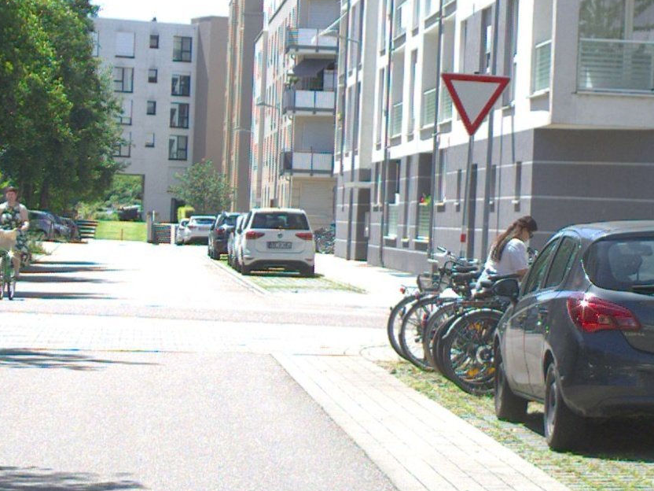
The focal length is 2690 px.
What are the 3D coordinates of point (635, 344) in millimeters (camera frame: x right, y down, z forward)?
(1929, 613, 16962)

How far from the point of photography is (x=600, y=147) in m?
49.0

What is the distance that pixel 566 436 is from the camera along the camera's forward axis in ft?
60.1

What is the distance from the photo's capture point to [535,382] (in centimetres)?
1949

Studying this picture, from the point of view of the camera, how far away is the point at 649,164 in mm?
48342

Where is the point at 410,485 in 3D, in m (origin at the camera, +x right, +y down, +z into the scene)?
(0.45, 1.30, 14.71)

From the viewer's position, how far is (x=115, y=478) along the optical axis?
14.9 meters

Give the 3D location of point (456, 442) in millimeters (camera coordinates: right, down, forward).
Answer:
(838, 1272, 17574)

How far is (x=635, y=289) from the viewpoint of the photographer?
56.0 ft

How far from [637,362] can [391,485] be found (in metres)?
2.85

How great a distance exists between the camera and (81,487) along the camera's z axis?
14.4 meters

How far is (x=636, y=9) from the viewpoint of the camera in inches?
2004

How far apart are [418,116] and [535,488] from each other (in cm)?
6357

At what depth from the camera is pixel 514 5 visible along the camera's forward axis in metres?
58.1
